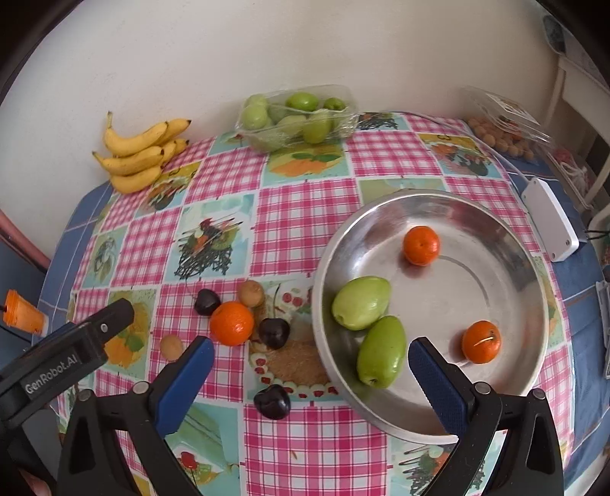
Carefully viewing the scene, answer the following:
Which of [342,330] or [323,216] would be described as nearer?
[342,330]

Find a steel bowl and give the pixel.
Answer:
(526, 267)

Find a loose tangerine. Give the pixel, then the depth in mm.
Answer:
(231,323), 183 mm

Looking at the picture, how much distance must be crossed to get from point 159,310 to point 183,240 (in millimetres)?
98

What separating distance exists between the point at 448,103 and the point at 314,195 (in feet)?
1.197

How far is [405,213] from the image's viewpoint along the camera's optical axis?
0.739 feet

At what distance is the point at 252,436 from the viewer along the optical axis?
164 mm

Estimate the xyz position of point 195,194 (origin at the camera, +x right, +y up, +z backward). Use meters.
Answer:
(-0.171, 0.113, -0.312)

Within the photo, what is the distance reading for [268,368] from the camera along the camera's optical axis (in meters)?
0.193

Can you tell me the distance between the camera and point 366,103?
1.152 feet

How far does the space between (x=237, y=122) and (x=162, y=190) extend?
0.598ft

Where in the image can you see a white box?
(549, 219)

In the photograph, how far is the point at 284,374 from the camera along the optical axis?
189 mm

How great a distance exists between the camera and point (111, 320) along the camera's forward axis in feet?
0.349

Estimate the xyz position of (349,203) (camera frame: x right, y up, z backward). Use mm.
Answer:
(46, 75, -261)

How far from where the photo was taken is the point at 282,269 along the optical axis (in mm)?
235

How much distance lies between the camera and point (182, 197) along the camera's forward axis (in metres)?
0.316

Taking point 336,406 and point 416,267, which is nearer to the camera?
point 336,406

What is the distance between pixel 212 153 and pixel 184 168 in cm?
6.1

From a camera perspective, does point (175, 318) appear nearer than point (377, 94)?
Yes
